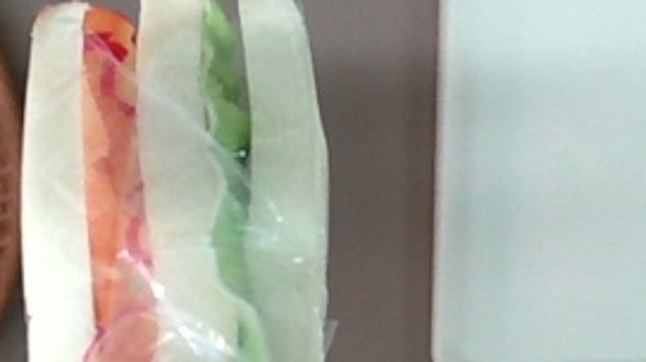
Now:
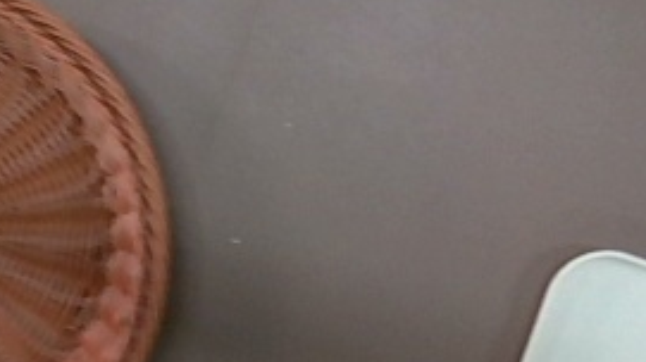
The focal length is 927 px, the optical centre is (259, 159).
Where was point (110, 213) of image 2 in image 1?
out of view
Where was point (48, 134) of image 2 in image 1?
out of view
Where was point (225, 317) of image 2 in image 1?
hidden
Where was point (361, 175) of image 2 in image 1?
out of view
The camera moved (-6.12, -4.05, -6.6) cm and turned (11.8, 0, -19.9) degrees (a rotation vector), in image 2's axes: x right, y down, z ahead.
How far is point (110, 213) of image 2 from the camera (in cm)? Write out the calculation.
Same point in image 1: out of view, so can't triangulate
Estimated depth ≈ 51.4 cm
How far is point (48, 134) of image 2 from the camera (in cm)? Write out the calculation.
Same point in image 1: out of view, so can't triangulate
Estimated depth ≈ 51.8 cm
